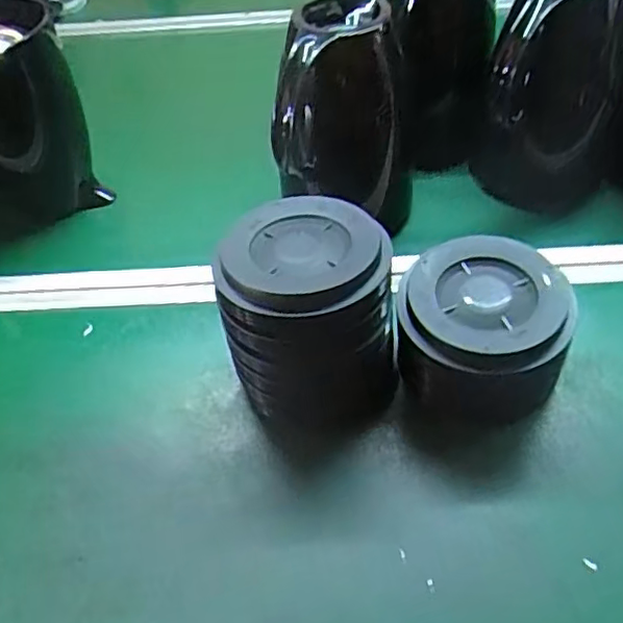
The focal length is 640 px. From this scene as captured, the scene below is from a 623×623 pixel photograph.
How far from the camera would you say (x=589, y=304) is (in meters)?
0.54

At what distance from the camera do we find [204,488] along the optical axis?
45.2cm

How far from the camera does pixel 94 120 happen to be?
1003 millimetres

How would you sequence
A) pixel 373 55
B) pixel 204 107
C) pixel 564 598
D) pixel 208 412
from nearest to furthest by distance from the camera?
pixel 564 598 < pixel 208 412 < pixel 373 55 < pixel 204 107

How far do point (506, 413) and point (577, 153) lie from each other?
309mm

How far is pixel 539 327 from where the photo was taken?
0.43 metres

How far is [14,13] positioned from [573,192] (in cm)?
58.0

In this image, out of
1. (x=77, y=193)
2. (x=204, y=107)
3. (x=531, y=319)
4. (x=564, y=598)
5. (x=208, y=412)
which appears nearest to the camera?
(x=564, y=598)

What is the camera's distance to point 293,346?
1.388ft

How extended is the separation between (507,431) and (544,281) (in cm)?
11.3

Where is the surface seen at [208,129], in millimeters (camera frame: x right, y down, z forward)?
(-171, -303, 1070)

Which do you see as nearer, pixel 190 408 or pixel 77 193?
pixel 190 408

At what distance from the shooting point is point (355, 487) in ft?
1.47

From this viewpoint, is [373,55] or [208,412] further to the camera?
[373,55]

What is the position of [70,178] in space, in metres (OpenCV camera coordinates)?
(-0.250, -0.138, 0.666)

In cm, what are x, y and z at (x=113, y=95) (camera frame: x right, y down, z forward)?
(-30.7, -33.5, 99.4)

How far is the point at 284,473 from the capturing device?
460 millimetres

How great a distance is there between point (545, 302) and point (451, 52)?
0.33m

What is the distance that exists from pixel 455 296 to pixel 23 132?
452 mm

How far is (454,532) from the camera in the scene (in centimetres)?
42.7

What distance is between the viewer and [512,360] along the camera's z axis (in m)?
0.42

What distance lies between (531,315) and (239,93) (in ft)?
2.33

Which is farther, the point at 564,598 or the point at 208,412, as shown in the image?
the point at 208,412
